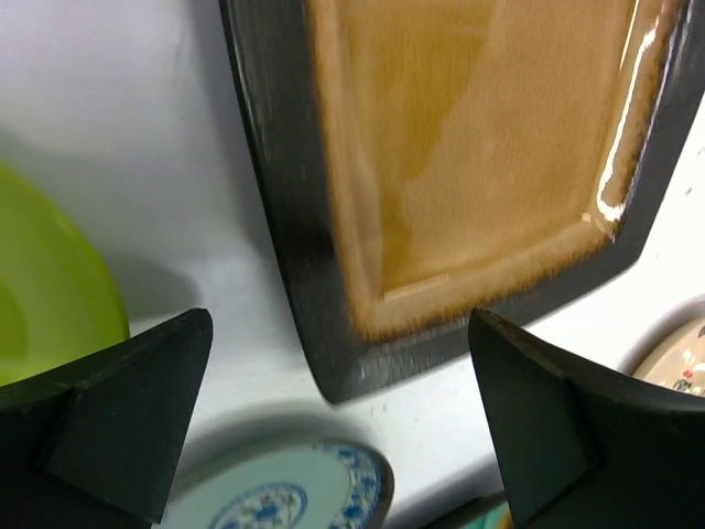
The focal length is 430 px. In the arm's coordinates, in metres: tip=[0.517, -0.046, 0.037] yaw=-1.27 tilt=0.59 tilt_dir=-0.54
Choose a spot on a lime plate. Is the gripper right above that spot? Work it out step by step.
Lime plate: at (62, 311)
Going straight down, the gripper lands at: (334, 312)
Gap right in the picture ≈ -0.080 m
Gap up in the picture ≈ 0.019 m
Picture right, in the arm's axes = (cos(yaw), sin(yaw)) = (cos(-1.27), sin(-1.27)) = (0.296, -0.955)
Picture up, in the arm's axes = (-sin(yaw), cos(yaw)) = (0.955, 0.296)
Move = gap right × picture right + gap up × picture up = -0.080 × (0.296, -0.955) + 0.019 × (0.955, 0.296) = (-0.006, 0.082) m
Target = tip + move = (0.517, -0.046) + (-0.006, 0.082) = (0.511, 0.036) m
Distance to move = √((-0.006)² + 0.082²) = 0.082 m
Lined up (within 0.02 m)? 0.082 ≥ 0.02, so no
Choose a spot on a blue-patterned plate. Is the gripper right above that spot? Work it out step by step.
Blue-patterned plate: at (334, 485)
Going straight down, the gripper lands at: (334, 312)
Gap right in the picture ≈ 0.006 m
Gap up in the picture ≈ -0.134 m
Picture right, in the arm's axes = (cos(yaw), sin(yaw)) = (cos(-1.27), sin(-1.27)) = (0.296, -0.955)
Picture up, in the arm's axes = (-sin(yaw), cos(yaw)) = (0.955, 0.296)
Move = gap right × picture right + gap up × picture up = 0.006 × (0.296, -0.955) + (-0.134) × (0.955, 0.296) = (-0.126, -0.045) m
Target = tip + move = (0.517, -0.046) + (-0.126, -0.045) = (0.391, -0.091) m
Distance to move = √((-0.126)² + (-0.045)²) = 0.134 m
Lined up (within 0.02 m)? 0.134 ≥ 0.02, so no
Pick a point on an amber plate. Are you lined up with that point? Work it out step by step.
Amber plate: at (266, 32)
Going straight down, the gripper lands at: (334, 312)
Gap right in the picture ≈ -0.017 m
Gap up in the picture ≈ 0.087 m
Picture right, in the arm's axes = (cos(yaw), sin(yaw)) = (cos(-1.27), sin(-1.27)) = (0.296, -0.955)
Picture up, in the arm's axes = (-sin(yaw), cos(yaw)) = (0.955, 0.296)
Move = gap right × picture right + gap up × picture up = -0.017 × (0.296, -0.955) + 0.087 × (0.955, 0.296) = (0.078, 0.042) m
Target = tip + move = (0.517, -0.046) + (0.078, 0.042) = (0.595, -0.004) m
Distance to move = √(0.078² + 0.042²) = 0.089 m
Lined up (within 0.02 m)? 0.089 ≥ 0.02, so no
